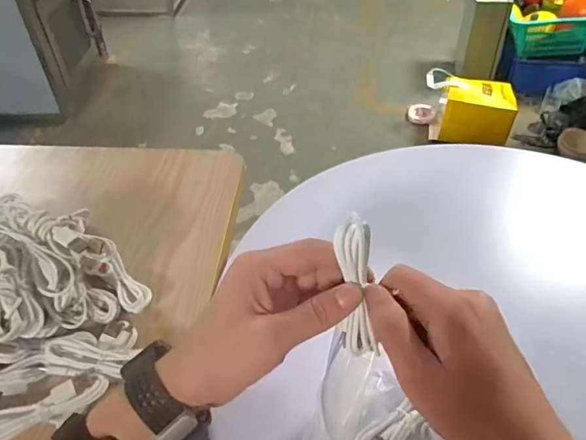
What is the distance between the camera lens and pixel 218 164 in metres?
0.618

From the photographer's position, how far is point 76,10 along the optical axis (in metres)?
2.164

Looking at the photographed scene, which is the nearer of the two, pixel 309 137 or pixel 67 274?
pixel 67 274

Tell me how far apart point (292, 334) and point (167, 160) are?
42.4 centimetres

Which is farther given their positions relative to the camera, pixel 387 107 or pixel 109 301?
pixel 387 107

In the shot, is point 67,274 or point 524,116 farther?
point 524,116

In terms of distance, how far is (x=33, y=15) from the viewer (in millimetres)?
1839

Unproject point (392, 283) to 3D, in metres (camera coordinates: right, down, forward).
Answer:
(0.060, 0.038, 0.278)

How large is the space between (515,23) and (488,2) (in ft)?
0.536

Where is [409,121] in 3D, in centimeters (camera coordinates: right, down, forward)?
(51.2, -43.1, 202.3)

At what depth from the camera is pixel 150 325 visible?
0.434 m

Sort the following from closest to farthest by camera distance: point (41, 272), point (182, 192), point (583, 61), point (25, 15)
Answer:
1. point (41, 272)
2. point (182, 192)
3. point (25, 15)
4. point (583, 61)

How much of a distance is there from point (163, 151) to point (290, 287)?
1.348 ft

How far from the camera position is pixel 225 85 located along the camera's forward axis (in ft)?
7.659

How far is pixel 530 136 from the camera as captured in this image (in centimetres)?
192.8

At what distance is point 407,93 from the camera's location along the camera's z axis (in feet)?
7.139

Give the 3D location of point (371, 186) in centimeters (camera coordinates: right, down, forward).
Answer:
(10.1, -4.2, 59.1)

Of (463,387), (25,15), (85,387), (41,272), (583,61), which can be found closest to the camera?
(463,387)

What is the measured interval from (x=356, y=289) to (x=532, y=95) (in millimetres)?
2220

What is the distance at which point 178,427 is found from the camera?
0.268m

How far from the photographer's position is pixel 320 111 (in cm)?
213.1

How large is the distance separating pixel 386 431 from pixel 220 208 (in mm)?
313
